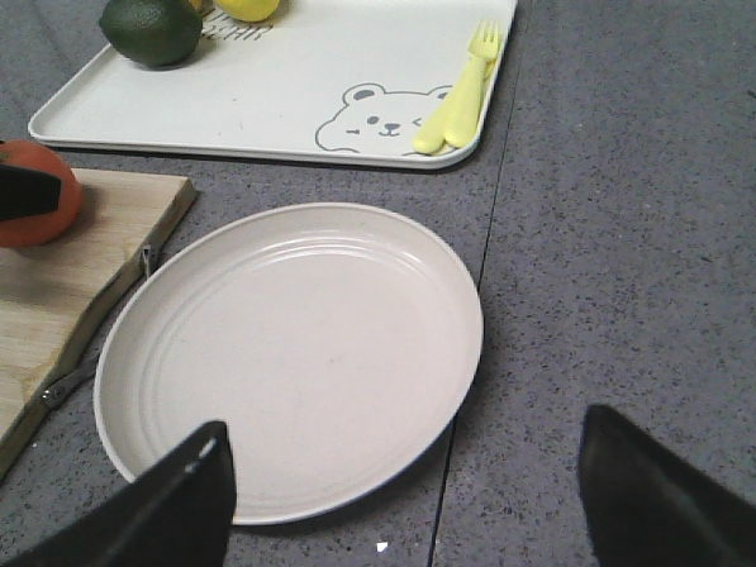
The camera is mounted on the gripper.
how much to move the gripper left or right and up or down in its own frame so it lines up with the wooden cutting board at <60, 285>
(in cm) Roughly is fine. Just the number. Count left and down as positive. [+21, +6]
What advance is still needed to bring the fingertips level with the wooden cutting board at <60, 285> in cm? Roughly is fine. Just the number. 26
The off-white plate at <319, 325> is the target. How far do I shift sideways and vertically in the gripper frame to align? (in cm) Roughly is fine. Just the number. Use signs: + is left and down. [+5, +7]
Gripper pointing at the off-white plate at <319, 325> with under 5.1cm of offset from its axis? no
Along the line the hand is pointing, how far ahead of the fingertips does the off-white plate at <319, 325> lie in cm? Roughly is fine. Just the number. 22
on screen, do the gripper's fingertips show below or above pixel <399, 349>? below
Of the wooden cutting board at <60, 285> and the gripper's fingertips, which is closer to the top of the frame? the wooden cutting board at <60, 285>
